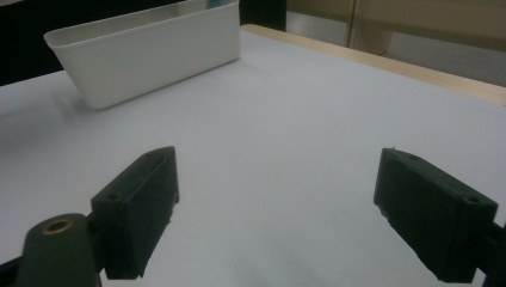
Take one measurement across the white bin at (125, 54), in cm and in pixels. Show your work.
Actual span: about 25.6 cm
Edges: (66, 71), (238, 34)
Span in the image = sqrt((238 - 66)^2 + (71 - 34)^2) = 176 px
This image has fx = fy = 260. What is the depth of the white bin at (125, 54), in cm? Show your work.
Depth = focal length * actual span / span in the image = 260 * 25.6 / 176 = 37.8 cm
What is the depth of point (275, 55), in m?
0.476
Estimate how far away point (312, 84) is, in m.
0.383
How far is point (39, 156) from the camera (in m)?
0.298
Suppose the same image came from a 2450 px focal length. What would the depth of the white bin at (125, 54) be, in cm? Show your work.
Depth = focal length * actual span / span in the image = 2450 * 25.6 / 176 = 356.4 cm
